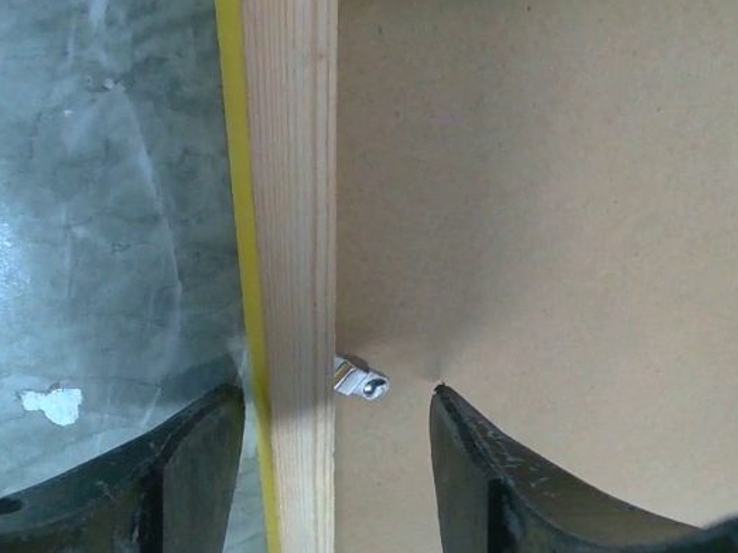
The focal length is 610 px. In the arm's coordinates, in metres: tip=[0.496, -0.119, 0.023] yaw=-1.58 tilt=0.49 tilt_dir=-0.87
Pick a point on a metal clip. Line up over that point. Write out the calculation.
Metal clip: at (361, 382)
Where the gripper would land: (331, 392)
Error right in the picture ~ 0.009 m
Error up in the picture ~ -0.002 m
Picture right, in the arm's axes = (cos(yaw), sin(yaw)) = (cos(-1.58), sin(-1.58)) = (-0.009, -1.000)
Picture up, in the arm's axes = (-sin(yaw), cos(yaw)) = (1.000, -0.009)
Move = error right * picture right + error up * picture up = 0.009 * (-0.009, -1.000) + (-0.002) * (1.000, -0.009) = (-0.002, -0.009) m
Goal = tip + move = (0.496, -0.119) + (-0.002, -0.009) = (0.494, -0.128) m
Distance to move = sqrt((-0.002)**2 + (-0.009)**2) = 0.009 m
Lined up before moving (within 0.02 m)? 0.009 < 0.02, so yes
